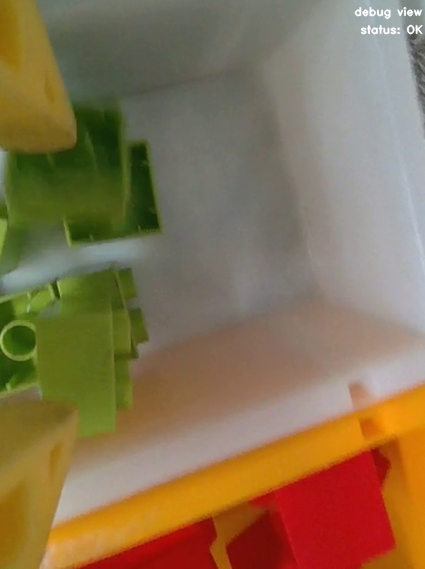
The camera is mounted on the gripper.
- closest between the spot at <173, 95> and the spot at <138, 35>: The spot at <138, 35>.
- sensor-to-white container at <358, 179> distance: 13.7 cm.
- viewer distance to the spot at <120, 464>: 11.5 cm.
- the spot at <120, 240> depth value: 18.2 cm.
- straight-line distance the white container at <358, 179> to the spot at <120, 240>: 9.2 cm.
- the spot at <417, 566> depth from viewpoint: 17.4 cm.
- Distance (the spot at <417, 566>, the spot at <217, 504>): 10.5 cm.
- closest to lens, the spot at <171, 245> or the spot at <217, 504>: The spot at <217, 504>.
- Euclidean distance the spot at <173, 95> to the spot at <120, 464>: 13.2 cm.
